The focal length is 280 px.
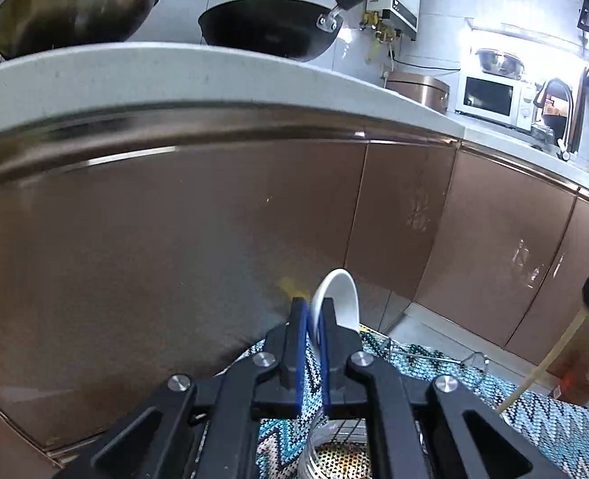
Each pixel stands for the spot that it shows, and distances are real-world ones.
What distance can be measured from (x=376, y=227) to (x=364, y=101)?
0.829 feet

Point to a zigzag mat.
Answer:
[540,414]

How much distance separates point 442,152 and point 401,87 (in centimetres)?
63.4

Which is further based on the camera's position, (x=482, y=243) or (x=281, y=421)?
(x=482, y=243)

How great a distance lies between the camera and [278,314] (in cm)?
38.1

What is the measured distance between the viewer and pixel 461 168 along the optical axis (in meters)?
0.778

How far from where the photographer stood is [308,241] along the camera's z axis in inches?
14.39

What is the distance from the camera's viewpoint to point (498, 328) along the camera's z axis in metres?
0.789

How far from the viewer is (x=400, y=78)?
3.488ft

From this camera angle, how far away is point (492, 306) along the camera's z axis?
800 mm

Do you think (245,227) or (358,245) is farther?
(358,245)

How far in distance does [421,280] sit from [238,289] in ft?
2.989

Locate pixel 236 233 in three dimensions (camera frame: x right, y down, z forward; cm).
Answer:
(-5.8, -0.5, 27.2)

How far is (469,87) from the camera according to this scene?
40.95 inches

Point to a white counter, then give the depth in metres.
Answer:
(182, 74), 0.163 metres

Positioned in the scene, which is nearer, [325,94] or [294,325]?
[294,325]

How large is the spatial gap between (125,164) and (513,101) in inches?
58.87

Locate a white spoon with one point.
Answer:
(337, 298)

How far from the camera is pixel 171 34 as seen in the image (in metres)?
0.539

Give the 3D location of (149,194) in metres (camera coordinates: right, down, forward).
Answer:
(-0.114, -0.034, 0.191)
